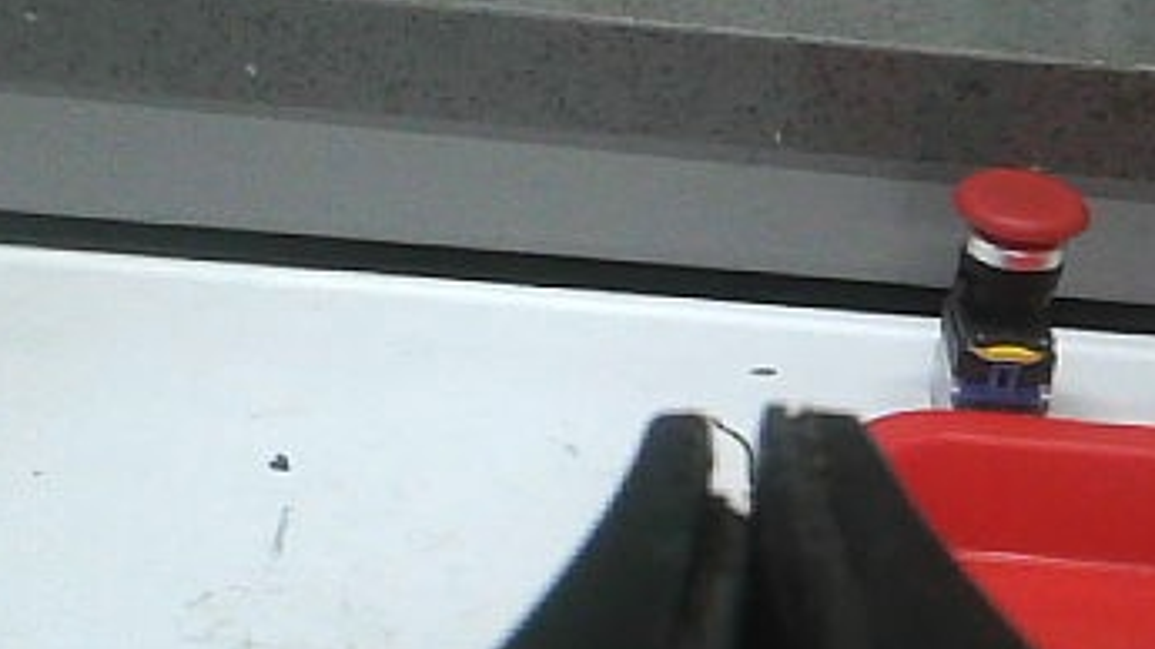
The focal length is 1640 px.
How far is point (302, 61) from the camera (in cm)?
53.0
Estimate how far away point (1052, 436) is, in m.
0.438
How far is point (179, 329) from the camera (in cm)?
51.0
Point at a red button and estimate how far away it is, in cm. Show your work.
Location: (1016, 205)
Opposite edges: (954, 201), (1090, 216)
Size in pixels = sqrt((1090 - 954)^2 + (216 - 201)^2) = 137 px
True size ≈ 3.9 cm
Distance from the camera = focal length * true size / size in pixels = 1640 * 3.9 / 137 = 46.7 cm
